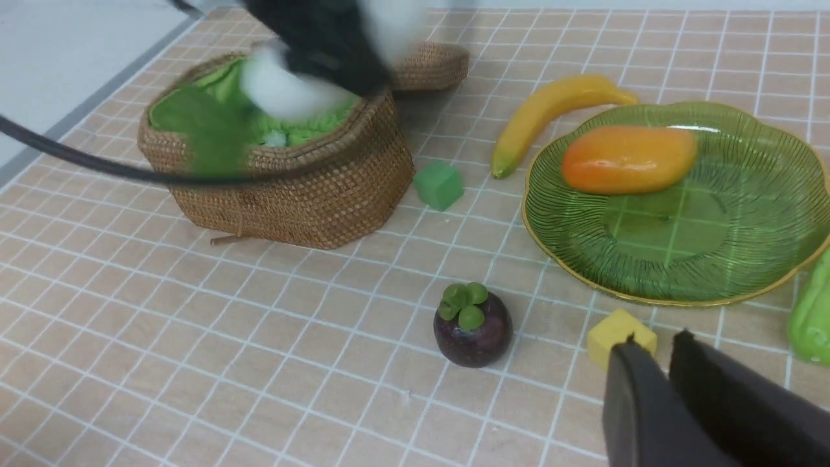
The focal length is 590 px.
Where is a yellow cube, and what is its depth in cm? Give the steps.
Location: (619, 330)
Endpoints: (586, 347), (650, 328)
Size in the image = √((650 − 586)² + (347 − 328)²) = 67 px
Physical size ≈ 4.8 cm
Distance = focal length × physical size / size in the image = 590 × 4.8 / 67 = 42.3 cm
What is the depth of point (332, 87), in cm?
36.8
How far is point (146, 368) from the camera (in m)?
0.555
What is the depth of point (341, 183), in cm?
54.6
